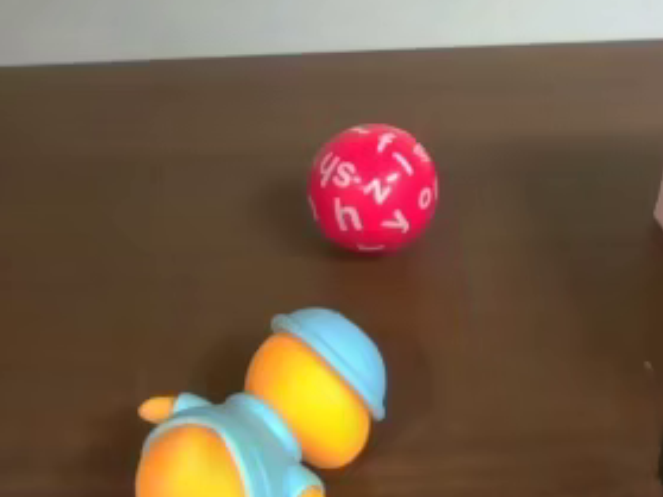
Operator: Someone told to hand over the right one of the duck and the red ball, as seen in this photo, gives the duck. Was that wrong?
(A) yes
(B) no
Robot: (A) yes
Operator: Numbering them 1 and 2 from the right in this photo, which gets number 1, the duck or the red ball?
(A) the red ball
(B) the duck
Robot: (A) the red ball
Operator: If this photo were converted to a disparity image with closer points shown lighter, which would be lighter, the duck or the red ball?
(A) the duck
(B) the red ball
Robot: (A) the duck
